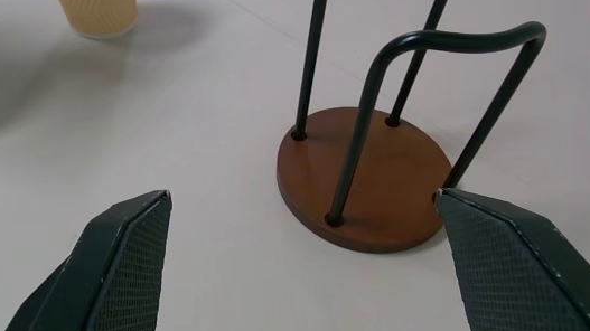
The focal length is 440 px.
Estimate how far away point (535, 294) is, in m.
0.068
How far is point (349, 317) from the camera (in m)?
0.203
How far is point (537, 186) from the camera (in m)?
0.265
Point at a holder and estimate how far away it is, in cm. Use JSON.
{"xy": [381, 213], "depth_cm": 23.7}
